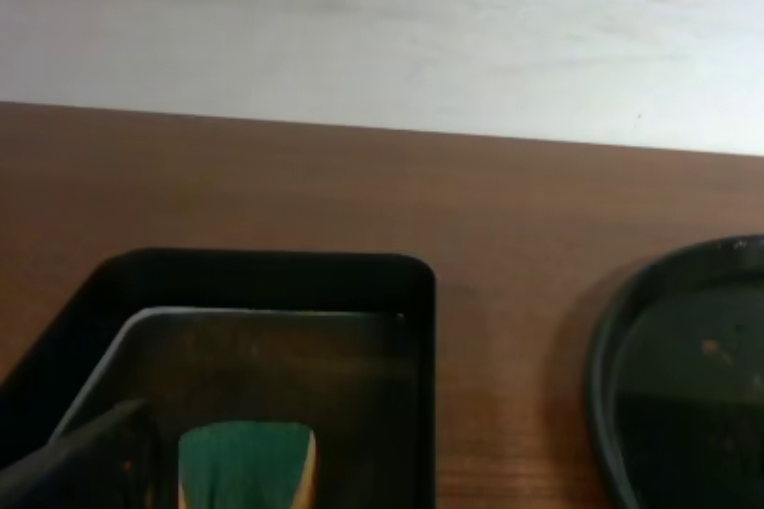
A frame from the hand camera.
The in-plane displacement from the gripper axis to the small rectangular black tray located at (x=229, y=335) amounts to 0.137 m to the left and 0.144 m down.
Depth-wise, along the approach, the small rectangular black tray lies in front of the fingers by 0.211 m.
